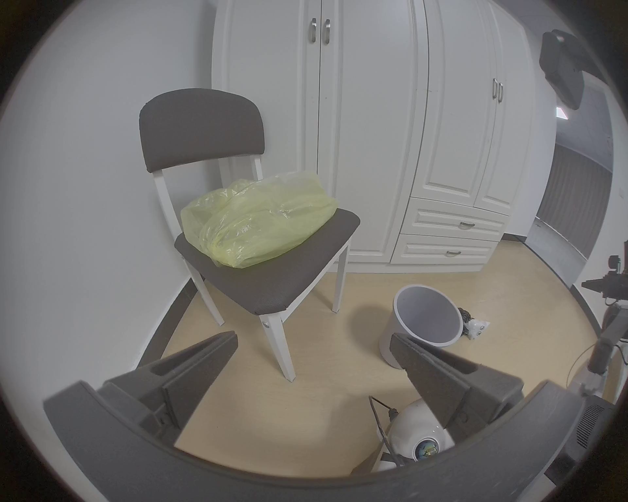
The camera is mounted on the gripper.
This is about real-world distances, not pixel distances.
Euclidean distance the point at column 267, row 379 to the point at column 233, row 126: 804 millimeters
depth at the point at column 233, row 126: 402 millimeters
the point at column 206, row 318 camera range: 641 millimeters
